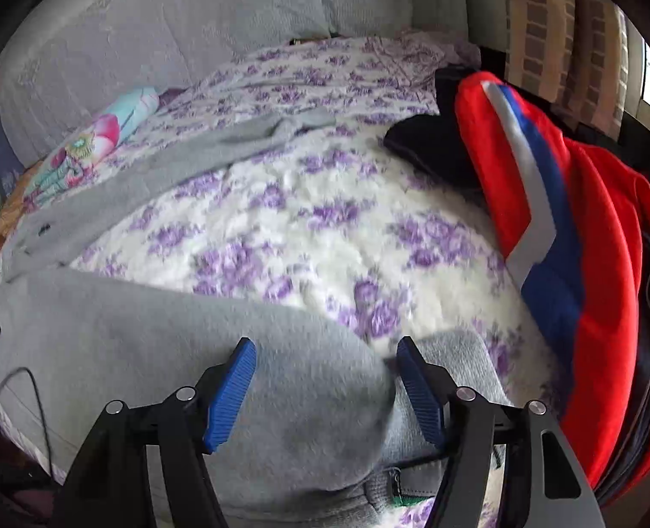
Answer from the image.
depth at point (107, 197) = 33.6 centimetres
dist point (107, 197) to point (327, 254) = 42.3 centimetres
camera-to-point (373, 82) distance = 50.5 centimetres
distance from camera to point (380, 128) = 34.3 centimetres
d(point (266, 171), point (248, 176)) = 2.2 centimetres
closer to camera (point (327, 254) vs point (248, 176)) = point (327, 254)
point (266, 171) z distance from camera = 29.0 centimetres
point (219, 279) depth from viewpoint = 19.1 centimetres
